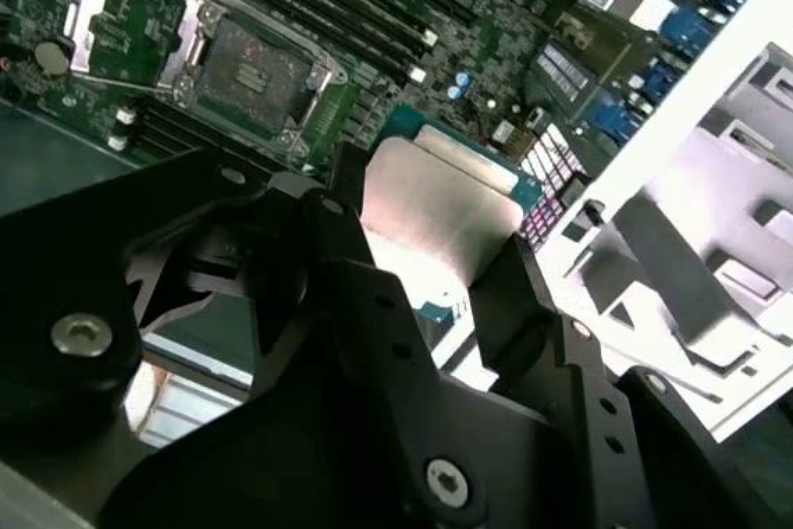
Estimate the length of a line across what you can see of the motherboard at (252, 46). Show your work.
True size ≈ 32.7 cm
Endpoints: (10, 46), (540, 46)
Size in pixels = 540 - 10 = 530 px
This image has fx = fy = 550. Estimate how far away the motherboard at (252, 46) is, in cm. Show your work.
Depth = focal length · true size / size in pixels = 550 · 32.7 / 530 = 33.9 cm
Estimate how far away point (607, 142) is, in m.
0.231
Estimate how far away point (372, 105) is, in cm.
34.9
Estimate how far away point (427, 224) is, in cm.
15.0
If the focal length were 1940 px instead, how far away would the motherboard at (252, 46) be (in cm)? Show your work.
Depth = focal length · true size / size in pixels = 1940 · 32.7 / 530 = 119.7 cm
